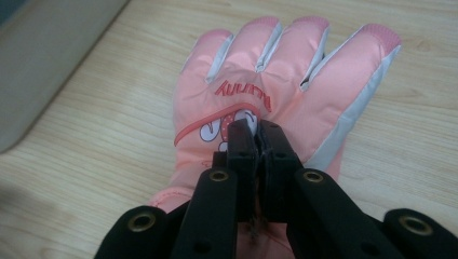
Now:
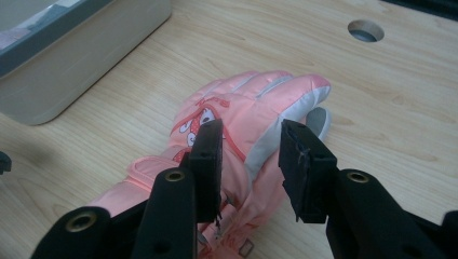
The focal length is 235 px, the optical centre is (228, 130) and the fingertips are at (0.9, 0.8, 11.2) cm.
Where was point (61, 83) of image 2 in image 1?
[13, 96]
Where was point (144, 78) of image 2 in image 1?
[120, 72]
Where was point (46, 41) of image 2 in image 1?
out of view
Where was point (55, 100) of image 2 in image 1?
[13, 119]
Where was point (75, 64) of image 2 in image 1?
[25, 68]
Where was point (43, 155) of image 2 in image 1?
[14, 190]
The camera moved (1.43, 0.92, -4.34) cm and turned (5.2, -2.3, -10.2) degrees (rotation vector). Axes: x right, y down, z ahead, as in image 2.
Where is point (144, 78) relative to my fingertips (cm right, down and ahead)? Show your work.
Same point in image 1: (120, 72)
Lens distortion: small
Without the rotation = (120, 72) rotated by (-5.2, 2.3, 10.2) degrees = (143, 78)
Disparity in x = 143 - 144 = -1 px, too small to triangulate
Depth ~ 28.6 cm
Right of the camera = (x - centre x) * depth / focal length = (144 - 228) * 28.6 / 235 = -10.2 cm
Down from the camera = (y - centre y) * depth / focal length = (78 - 130) * 28.6 / 235 = -6.3 cm
Offset = (right, down, depth) - fingertips = (-10.2, -6.3, 28.6) - (0.9, 0.8, 11.2) = (-11.1, -7.1, 17.4) cm
If I closed now, would that point be between the fingertips? no
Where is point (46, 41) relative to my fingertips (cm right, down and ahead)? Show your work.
Same point in image 1: out of view, so can't triangulate
Depth ~ 20.5 cm
Right of the camera = (x - centre x) * depth / focal length = (46 - 228) * 20.5 / 235 = -15.9 cm
Down from the camera = (y - centre y) * depth / focal length = (41 - 130) * 20.5 / 235 = -7.8 cm
Offset = (right, down, depth) - fingertips = (-15.9, -7.8, 20.5) - (0.9, 0.8, 11.2) = (-16.8, -8.6, 9.3) cm
If I closed now, would that point be between the fingertips? no
